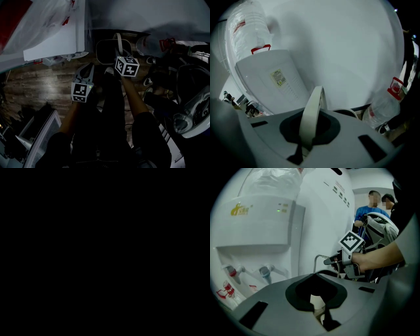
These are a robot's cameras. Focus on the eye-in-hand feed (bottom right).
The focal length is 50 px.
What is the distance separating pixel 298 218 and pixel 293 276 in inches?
20.52

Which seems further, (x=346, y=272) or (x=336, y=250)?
(x=336, y=250)

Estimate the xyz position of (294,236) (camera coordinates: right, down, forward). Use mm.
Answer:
(-149, -108, 339)

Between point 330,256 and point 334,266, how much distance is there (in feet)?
1.537

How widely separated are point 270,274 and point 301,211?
1.843 feet

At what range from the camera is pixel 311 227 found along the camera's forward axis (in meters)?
0.385

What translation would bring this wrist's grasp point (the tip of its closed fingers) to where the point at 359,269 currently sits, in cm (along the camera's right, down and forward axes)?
(14.5, 1.1, 2.1)

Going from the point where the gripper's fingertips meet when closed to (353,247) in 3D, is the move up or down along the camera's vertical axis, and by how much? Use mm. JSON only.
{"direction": "up", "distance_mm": 64}

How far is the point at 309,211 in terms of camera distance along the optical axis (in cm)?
32.5

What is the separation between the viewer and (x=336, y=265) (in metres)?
0.214

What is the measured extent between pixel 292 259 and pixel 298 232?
223 mm

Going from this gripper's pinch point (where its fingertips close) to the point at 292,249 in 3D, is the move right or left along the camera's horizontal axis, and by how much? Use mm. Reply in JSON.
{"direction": "left", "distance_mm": 182}

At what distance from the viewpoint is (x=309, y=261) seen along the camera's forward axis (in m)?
0.504

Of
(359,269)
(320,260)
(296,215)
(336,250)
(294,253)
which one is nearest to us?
(359,269)

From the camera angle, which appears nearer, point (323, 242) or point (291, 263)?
point (291, 263)

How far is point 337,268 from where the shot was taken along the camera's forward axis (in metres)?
0.221

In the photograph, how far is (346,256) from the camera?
0.480ft

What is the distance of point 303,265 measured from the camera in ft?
1.580

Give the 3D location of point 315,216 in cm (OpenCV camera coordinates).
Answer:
(0.8, -29.0, 37.2)

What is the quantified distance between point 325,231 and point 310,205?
276 millimetres

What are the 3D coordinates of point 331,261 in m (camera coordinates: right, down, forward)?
(0.077, 0.046, 0.214)

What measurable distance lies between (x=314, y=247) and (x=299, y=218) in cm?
27.6

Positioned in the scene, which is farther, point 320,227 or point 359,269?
point 320,227

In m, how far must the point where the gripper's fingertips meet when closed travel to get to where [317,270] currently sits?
0.583

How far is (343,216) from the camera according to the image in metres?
0.577

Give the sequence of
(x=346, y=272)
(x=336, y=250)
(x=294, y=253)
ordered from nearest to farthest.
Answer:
(x=346, y=272), (x=294, y=253), (x=336, y=250)

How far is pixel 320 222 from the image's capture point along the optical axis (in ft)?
1.368
